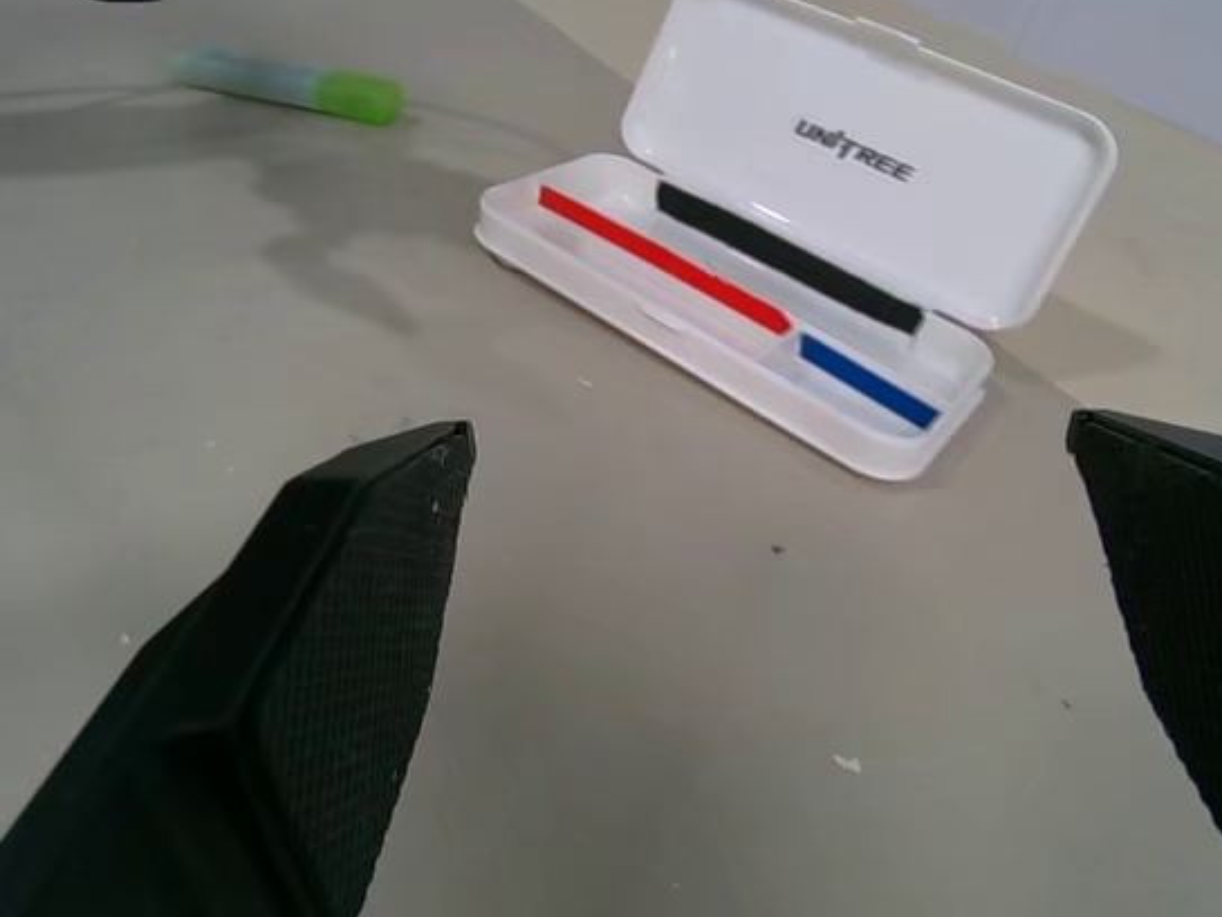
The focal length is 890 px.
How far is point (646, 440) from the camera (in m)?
0.277
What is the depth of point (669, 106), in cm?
36.7
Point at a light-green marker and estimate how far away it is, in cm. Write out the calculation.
Location: (292, 81)
Opposite edges: (180, 60), (404, 107)
Size in pixels = √((404 - 180)² + (107 - 60)²) = 229 px
Actual size ≈ 11.1 cm
Distance from the camera = focal length · actual size / size in pixels = 890 · 11.1 / 229 = 43.1 cm
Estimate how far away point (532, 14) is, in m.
0.602
